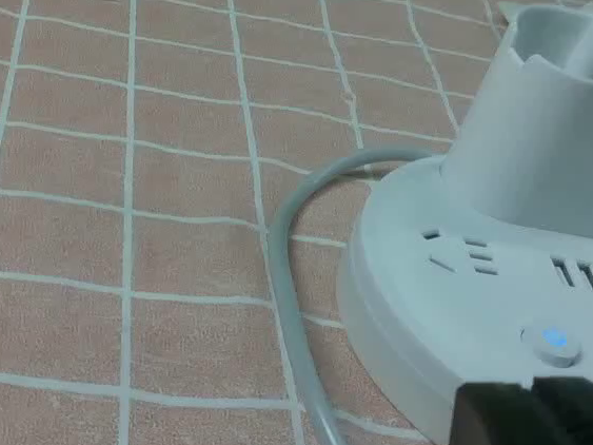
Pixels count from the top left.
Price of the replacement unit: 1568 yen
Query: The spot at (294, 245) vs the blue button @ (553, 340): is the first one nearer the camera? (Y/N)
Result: N
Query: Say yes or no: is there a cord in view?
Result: Yes, there is.
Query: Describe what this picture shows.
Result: A white power strip-like device with socket slots, a button and a grey cord sits on a pinkish-brown cloth with a pale grid pattern.
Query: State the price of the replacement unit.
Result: The replacement unit costs 1568 yen.
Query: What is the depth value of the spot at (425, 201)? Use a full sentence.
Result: Seen from the camera, the spot at (425, 201) lies at a depth of 327 mm.
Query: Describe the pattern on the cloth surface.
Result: It has a grid of pale lines on a pinkish-brown background.
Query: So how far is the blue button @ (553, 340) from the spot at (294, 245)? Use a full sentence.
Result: The distance separating the blue button @ (553, 340) and the spot at (294, 245) is roughly 96 mm.
